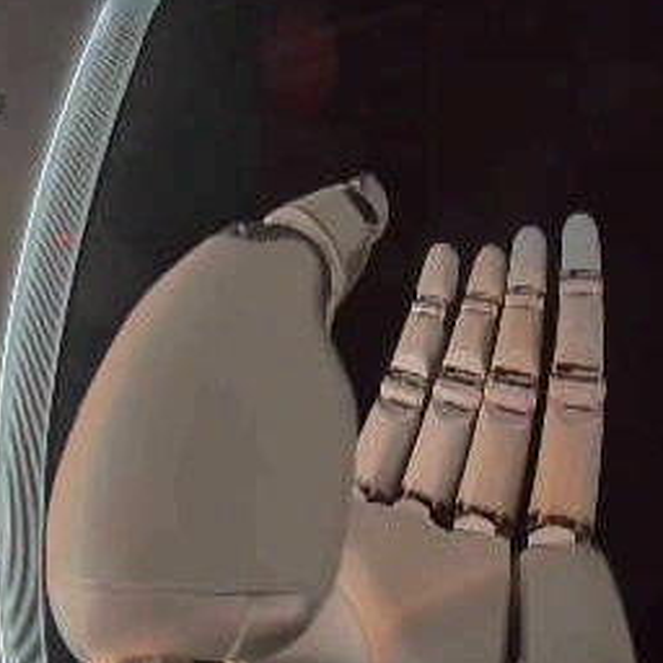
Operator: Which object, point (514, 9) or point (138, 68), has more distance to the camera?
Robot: point (138, 68)
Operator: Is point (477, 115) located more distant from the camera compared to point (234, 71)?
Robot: No
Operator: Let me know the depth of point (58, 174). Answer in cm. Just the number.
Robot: 101.4
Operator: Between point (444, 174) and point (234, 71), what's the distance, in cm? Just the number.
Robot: 65.8
